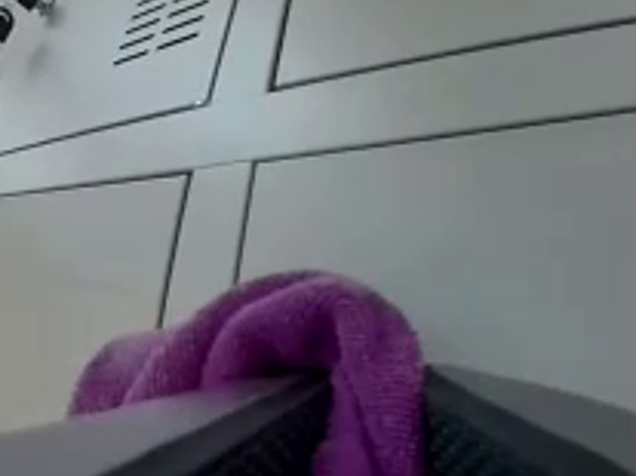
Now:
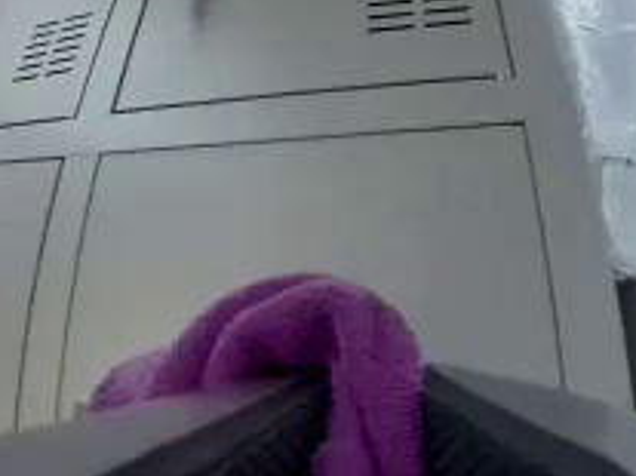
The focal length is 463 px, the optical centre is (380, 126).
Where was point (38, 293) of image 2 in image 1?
hidden
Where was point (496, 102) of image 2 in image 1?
out of view
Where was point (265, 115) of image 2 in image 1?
[580, 65]
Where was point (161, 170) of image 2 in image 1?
[382, 184]
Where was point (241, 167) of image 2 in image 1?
[557, 169]
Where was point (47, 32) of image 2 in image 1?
out of view
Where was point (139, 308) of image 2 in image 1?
out of view
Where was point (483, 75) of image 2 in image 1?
out of view
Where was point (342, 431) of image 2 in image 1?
on the gripper
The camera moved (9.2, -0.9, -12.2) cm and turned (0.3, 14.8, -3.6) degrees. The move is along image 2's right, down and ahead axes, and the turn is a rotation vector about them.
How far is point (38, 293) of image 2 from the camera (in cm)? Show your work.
Same point in image 1: hidden, so can't triangulate
Estimated depth: about 23.0 cm
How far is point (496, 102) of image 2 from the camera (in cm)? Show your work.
Same point in image 1: out of view, so can't triangulate
Estimated depth: about 25.1 cm
